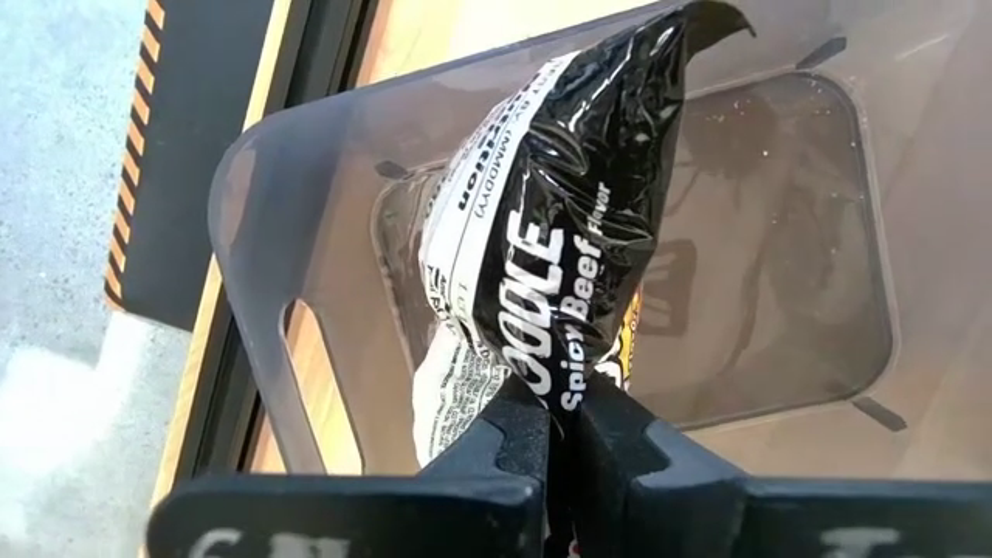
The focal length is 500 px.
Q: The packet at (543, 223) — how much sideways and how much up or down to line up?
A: Jog 0.3 centimeters to the left and 3.6 centimeters up.
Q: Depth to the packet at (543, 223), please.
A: Roughly 8.5 centimeters.
